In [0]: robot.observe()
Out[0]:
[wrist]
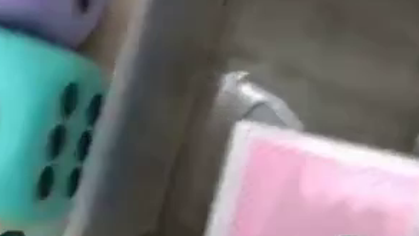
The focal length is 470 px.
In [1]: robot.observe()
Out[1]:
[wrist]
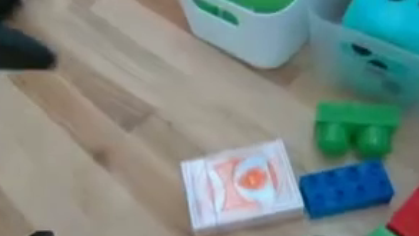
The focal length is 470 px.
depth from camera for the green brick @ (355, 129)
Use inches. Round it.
about 16 inches
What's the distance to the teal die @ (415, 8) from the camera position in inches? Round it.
about 15 inches
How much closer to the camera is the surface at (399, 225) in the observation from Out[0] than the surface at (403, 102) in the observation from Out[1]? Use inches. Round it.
9 inches
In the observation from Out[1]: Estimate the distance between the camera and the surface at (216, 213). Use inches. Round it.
about 15 inches
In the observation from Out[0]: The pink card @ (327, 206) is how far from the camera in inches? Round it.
about 8 inches
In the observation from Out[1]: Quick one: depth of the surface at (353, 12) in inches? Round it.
about 16 inches
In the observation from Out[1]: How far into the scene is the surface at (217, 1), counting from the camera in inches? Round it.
about 17 inches
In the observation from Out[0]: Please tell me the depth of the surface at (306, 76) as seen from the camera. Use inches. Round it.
about 10 inches
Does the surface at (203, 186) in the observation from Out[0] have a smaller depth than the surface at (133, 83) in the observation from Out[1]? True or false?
true
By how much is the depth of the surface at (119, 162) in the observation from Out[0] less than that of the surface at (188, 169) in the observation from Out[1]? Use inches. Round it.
8 inches
